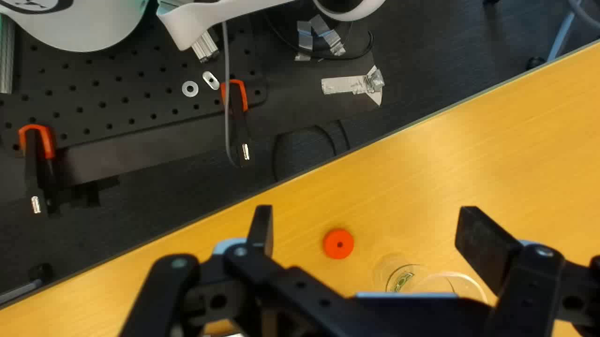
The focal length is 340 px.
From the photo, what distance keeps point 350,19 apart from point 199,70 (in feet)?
0.623

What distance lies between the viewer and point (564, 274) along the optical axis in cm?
10.8

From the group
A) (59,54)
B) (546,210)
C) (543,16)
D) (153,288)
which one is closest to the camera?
(153,288)

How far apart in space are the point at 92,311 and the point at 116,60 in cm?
28.8

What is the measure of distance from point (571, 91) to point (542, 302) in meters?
0.492

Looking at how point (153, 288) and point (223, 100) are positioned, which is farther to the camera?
point (223, 100)

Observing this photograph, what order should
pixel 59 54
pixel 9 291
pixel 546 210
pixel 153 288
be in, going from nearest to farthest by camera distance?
pixel 153 288 < pixel 59 54 < pixel 546 210 < pixel 9 291

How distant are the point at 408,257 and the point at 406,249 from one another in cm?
1.1

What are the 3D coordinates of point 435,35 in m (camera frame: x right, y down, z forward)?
(0.592, -0.599, 1.516)

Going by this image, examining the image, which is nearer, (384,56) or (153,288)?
(153,288)

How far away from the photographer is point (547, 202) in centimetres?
45.9

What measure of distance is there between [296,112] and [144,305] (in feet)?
1.272

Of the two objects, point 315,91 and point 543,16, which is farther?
point 543,16

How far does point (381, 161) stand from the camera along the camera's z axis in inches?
16.47

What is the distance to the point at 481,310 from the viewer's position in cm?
9.1

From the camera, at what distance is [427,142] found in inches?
16.78

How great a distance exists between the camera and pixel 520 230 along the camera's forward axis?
45.6cm

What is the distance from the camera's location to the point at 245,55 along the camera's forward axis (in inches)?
16.86

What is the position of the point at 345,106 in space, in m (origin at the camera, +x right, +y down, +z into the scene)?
(0.060, -0.089, 0.472)

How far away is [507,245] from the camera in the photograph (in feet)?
0.407

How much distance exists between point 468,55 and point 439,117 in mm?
1335

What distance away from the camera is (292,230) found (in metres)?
0.407

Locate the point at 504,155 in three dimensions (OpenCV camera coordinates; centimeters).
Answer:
(26.2, -2.0, 44.3)
